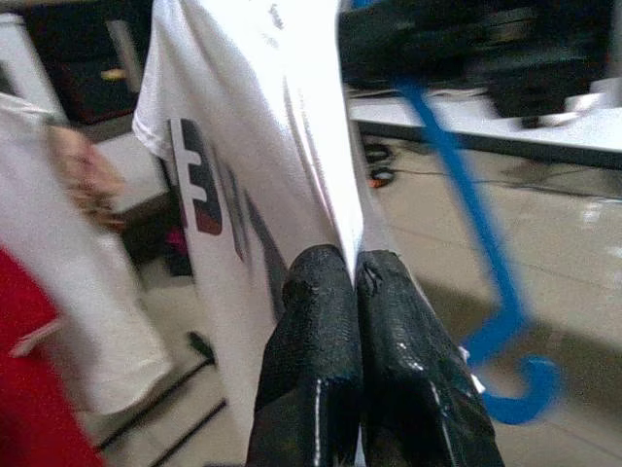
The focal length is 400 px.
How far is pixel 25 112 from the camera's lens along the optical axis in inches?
19.47

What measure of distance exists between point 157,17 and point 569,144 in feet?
1.416

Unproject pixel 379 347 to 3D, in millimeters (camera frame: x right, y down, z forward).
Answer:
(10, 18, 63)

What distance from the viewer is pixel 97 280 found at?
0.634 meters

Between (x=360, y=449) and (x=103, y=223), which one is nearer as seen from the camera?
(x=360, y=449)

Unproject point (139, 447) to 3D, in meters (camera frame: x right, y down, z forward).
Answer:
(-0.397, 0.476, 0.886)

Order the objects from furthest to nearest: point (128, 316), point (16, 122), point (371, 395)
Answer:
point (128, 316) > point (16, 122) > point (371, 395)

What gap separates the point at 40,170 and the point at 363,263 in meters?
0.596

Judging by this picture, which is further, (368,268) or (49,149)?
(49,149)

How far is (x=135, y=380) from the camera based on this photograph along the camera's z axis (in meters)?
0.723

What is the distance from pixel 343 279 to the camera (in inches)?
2.94

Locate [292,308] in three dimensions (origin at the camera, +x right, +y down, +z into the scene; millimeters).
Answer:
(-4, 13, 68)

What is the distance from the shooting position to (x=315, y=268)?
7.5 cm

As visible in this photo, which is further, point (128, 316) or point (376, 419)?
point (128, 316)

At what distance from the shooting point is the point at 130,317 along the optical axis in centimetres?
69.8

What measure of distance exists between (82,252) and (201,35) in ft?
1.885

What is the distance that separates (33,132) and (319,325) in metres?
0.590

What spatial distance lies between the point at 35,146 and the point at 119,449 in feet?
2.325

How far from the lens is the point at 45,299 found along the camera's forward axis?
0.576 meters

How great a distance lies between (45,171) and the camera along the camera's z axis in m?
0.530

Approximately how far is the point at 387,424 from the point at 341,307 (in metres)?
0.019

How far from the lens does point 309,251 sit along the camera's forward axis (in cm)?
8.1

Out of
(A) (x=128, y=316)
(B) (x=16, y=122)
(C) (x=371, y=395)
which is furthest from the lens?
(A) (x=128, y=316)
